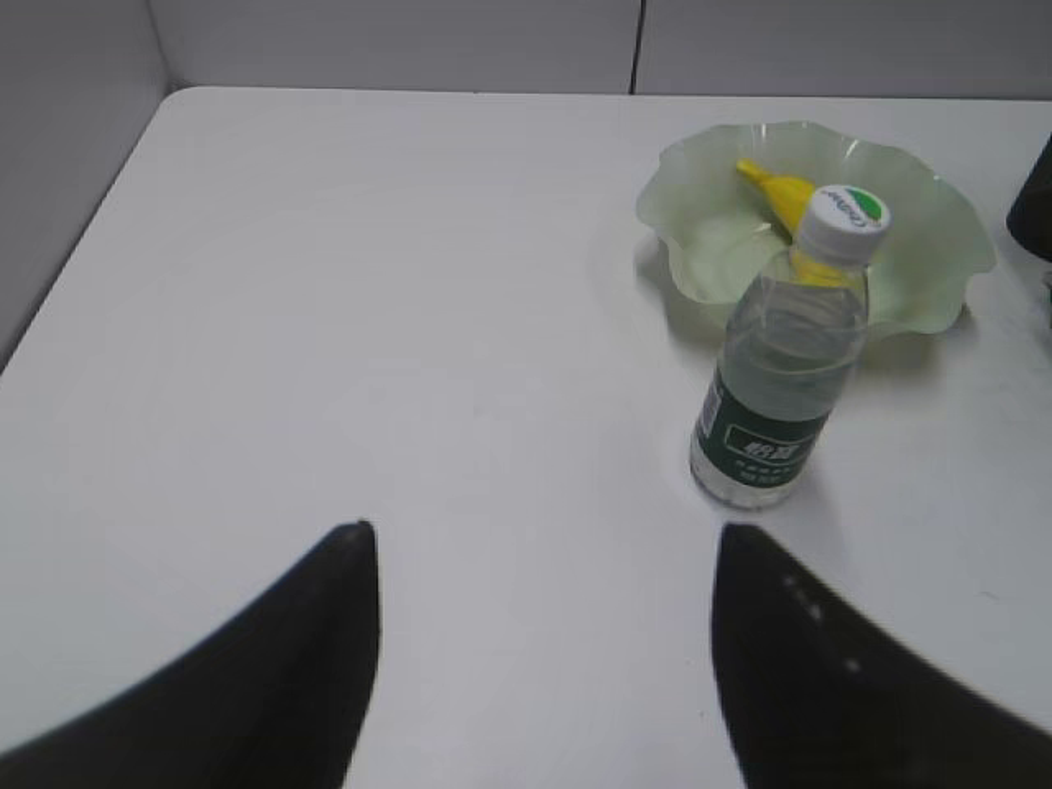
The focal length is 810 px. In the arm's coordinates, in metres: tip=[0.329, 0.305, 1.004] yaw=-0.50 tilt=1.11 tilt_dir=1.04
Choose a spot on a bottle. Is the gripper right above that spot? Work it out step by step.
Bottle: pixel (781, 396)
Going straight down, the gripper lands: below the image
Error right in the image ≈ 0.115 m
Error up in the image ≈ 0.171 m
Image right, in the arm's axes = (cos(yaw), sin(yaw)) = (cos(-0.50), sin(-0.50)) = (0.878, -0.479)
Image up, in the arm's axes = (-sin(yaw), cos(yaw)) = (0.479, 0.878)
Move = error right × image right + error up × image up = 0.115 × (0.878, -0.479) + 0.171 × (0.479, 0.878) = (0.183, 0.095) m
New position = tip + move = (0.329, 0.305) + (0.183, 0.095) = (0.512, 0.400) m
Distance to move = √(0.183² + 0.095²) = 0.206 m
Lined up (within 0.02 m)? 0.206 ≥ 0.02, so no
